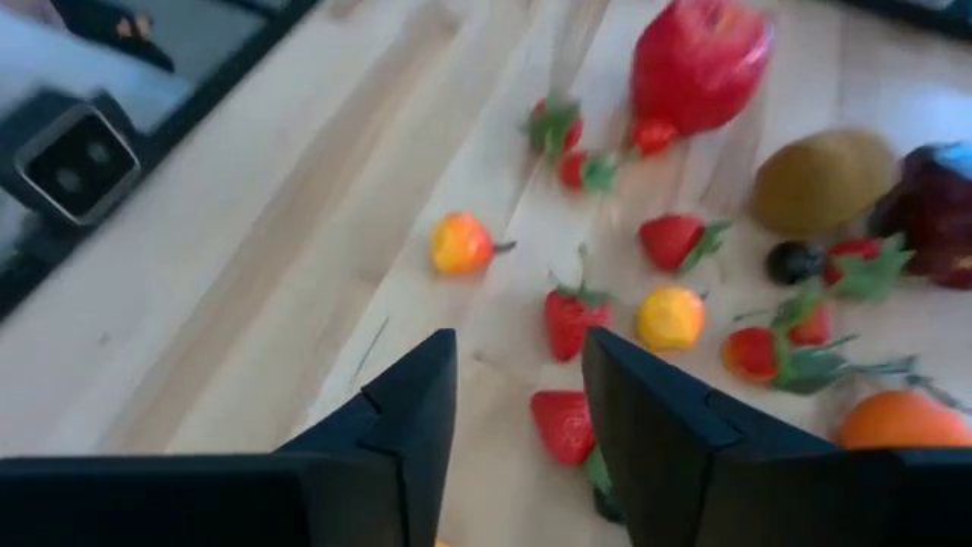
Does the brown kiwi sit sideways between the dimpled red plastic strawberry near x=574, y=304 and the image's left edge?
No
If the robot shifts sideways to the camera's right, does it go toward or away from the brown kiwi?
Toward
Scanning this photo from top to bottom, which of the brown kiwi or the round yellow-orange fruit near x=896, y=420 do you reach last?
The round yellow-orange fruit
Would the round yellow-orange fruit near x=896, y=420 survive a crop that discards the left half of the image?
Yes
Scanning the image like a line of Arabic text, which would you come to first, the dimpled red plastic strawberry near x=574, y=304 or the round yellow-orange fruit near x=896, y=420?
The round yellow-orange fruit
